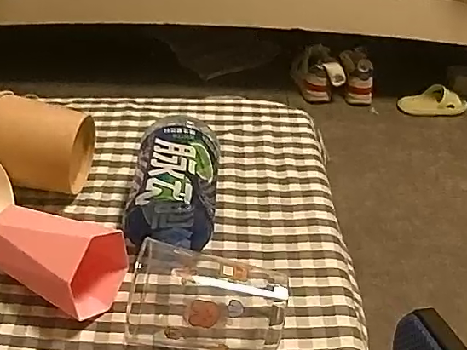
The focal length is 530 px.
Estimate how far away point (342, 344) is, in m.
0.332
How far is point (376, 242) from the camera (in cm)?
109.1
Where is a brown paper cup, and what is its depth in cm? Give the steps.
Pixel: (43, 143)
Edge pixels: (23, 186), (46, 102)
Span in pixels = √((46 − 23)² + (186 − 102)²) = 87 px
Actual span ≈ 7.5 cm
Distance from the camera = focal length × actual span ÷ span in pixels = 530 × 7.5 ÷ 87 = 45.7 cm
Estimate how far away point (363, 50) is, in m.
1.559
